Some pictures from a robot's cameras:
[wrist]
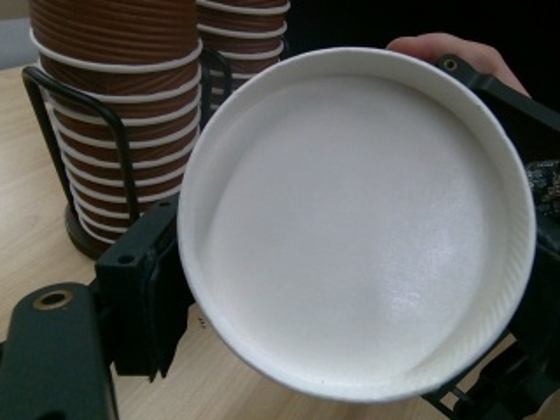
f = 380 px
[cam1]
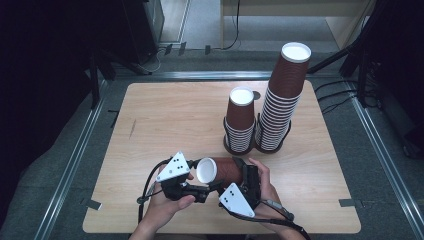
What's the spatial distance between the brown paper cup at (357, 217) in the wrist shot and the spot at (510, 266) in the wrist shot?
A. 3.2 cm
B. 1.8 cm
A
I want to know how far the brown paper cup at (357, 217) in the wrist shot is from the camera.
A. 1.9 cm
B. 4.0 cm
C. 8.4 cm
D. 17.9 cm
C
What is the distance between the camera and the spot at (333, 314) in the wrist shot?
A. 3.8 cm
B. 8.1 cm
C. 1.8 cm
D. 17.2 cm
B
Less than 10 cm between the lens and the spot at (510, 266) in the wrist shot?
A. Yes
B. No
A
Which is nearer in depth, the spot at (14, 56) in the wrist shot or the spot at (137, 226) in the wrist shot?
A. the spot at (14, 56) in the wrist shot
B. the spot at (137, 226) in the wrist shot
B
